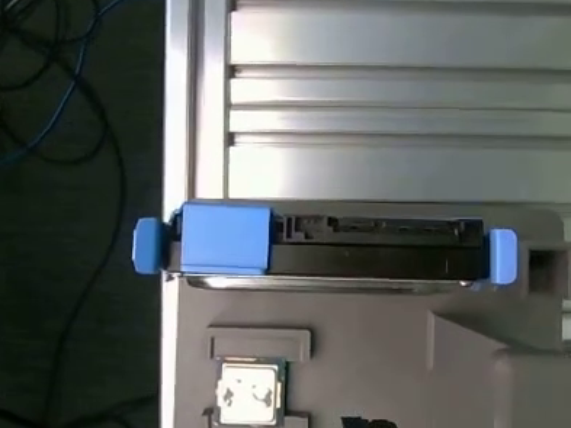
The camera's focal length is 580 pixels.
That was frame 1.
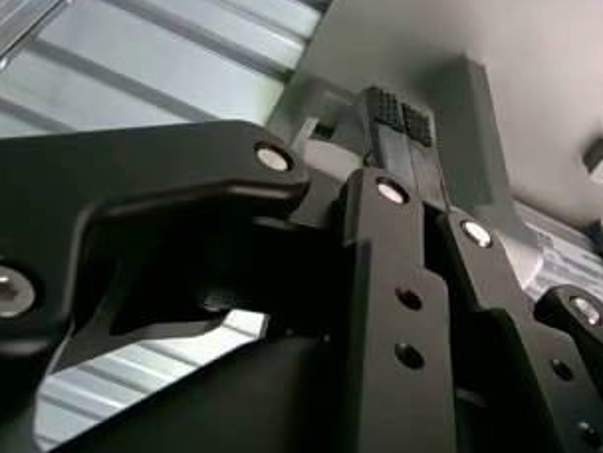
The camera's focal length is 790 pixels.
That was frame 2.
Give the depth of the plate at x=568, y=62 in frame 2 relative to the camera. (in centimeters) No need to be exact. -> roughly 35 cm
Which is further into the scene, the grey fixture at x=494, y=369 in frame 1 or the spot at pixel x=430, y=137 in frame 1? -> the spot at pixel x=430, y=137 in frame 1
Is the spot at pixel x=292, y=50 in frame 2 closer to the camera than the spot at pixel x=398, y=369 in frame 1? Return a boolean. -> false
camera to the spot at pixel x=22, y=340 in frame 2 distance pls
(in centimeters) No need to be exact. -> roughly 7 cm
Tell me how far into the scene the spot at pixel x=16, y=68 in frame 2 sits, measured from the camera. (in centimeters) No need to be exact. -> roughly 38 cm
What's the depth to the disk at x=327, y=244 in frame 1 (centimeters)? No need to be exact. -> roughly 18 cm
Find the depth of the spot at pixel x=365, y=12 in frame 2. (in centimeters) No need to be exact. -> roughly 34 cm
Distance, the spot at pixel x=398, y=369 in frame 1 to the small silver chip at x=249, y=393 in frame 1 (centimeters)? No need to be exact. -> roughly 8 cm
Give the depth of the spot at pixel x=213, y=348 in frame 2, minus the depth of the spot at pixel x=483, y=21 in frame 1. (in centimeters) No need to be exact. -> 15 cm
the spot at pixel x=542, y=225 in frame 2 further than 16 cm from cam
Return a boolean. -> true
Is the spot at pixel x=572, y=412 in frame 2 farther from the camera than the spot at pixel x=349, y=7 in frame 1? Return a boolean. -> false
